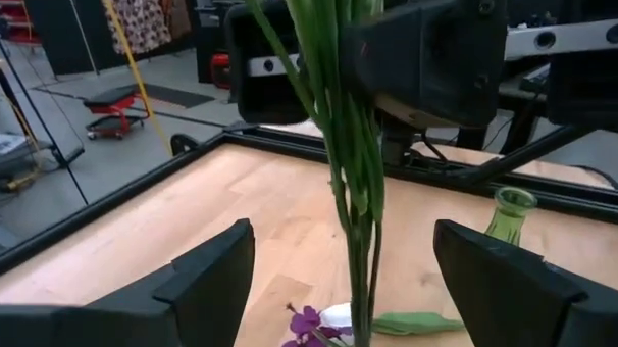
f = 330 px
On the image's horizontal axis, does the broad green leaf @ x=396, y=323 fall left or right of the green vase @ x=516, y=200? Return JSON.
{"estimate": "left"}
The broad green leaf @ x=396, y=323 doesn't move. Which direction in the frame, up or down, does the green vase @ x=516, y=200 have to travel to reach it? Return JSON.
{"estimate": "down"}
